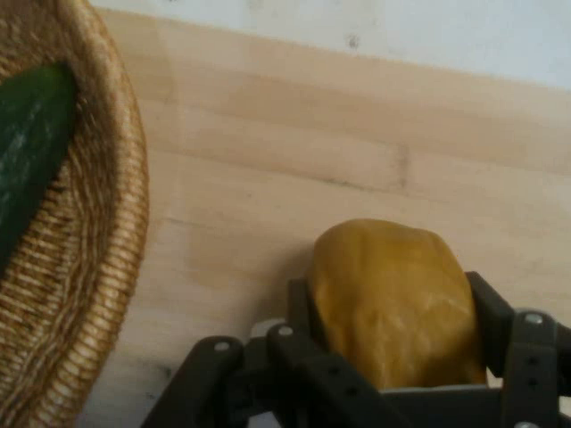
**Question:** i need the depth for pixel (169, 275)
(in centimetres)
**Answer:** About 20.5 cm.

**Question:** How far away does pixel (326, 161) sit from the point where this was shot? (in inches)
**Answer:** 8.7 in from the camera.

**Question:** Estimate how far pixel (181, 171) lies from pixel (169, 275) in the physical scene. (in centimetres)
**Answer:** I'd say 4.3 cm.

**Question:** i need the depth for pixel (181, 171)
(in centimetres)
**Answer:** Looks like 21.8 cm.

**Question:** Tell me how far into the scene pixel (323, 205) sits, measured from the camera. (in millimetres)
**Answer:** Its depth is about 215 mm.

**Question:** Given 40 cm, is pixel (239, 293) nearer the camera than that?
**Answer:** yes

